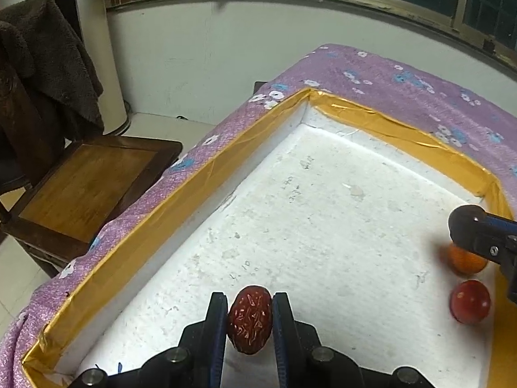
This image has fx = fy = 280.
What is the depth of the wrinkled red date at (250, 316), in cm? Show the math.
Actual size ≈ 2.9 cm
Edge pixels: (250, 285), (250, 355)
Apparent size = 355 − 285 = 70 px
Depth = focal length × actual size ÷ apparent size = 280 × 2.9 ÷ 70 = 11.6 cm
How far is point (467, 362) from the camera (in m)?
0.121
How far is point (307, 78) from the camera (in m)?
0.365
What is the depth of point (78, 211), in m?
0.562
